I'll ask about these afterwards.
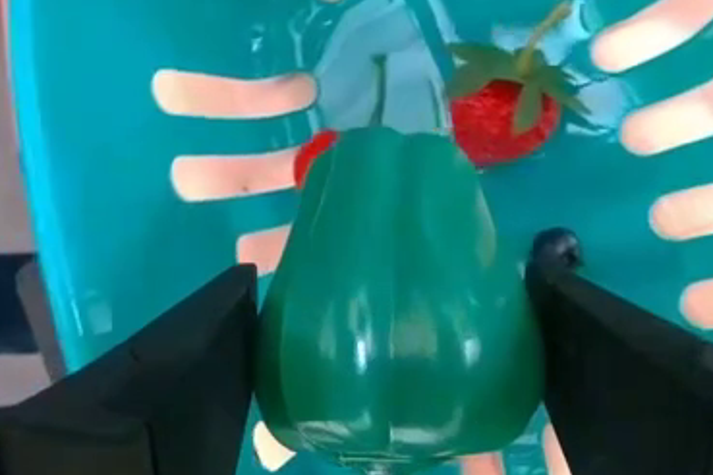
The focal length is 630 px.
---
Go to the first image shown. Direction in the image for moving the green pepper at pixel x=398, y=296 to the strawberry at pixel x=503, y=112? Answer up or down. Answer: up
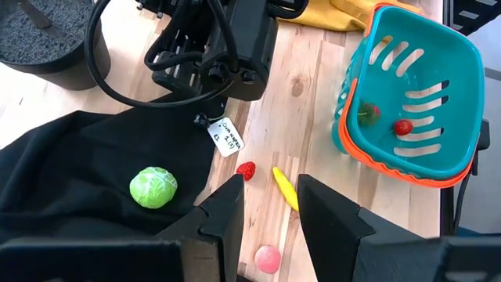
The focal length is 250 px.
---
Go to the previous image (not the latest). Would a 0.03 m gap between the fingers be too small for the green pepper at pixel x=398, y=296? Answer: yes
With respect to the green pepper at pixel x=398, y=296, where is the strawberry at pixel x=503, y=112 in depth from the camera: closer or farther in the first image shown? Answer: farther
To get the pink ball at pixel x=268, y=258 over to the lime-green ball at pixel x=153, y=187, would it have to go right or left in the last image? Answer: left
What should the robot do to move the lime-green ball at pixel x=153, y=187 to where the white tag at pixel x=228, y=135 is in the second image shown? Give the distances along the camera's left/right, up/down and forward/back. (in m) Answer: 0.079 m to the right, then 0.062 m up, then 0.071 m forward
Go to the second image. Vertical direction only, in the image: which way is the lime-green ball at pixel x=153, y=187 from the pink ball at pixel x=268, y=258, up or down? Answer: up
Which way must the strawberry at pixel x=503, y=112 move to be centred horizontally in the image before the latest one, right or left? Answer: left
